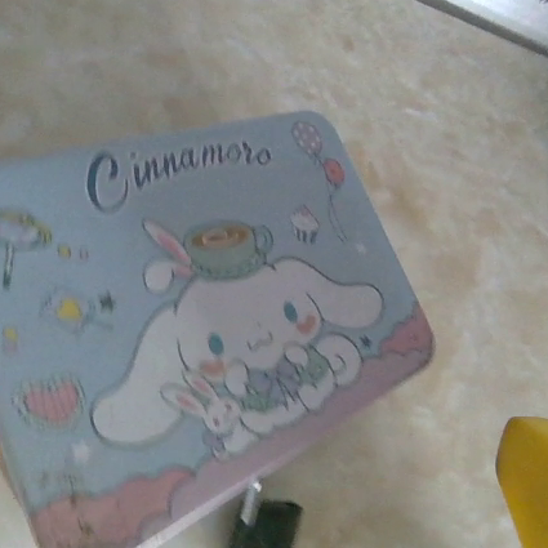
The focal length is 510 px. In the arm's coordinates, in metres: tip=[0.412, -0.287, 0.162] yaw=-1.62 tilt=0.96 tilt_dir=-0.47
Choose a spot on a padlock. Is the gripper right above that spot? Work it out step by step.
Padlock: pixel (270, 529)
Where the gripper would land: (128, 445)
Gap right in the image ≈ 0.083 m
Gap up in the image ≈ -0.033 m
Image right, in the arm's axes = (cos(yaw), sin(yaw)) = (cos(-1.62), sin(-1.62)) = (-0.049, -0.999)
Image up, in the arm's axes = (-sin(yaw), cos(yaw)) = (0.999, -0.049)
Move = gap right × image right + gap up × image up = 0.083 × (-0.049, -0.999) + (-0.033) × (0.999, -0.049) = (-0.037, -0.081) m
New position = tip + move = (0.412, -0.287) + (-0.037, -0.081) = (0.375, -0.368) m
Distance to move = √((-0.037)² + (-0.081)²) = 0.089 m
Lined up (within 0.02 m)? 0.089 ≥ 0.02, so no
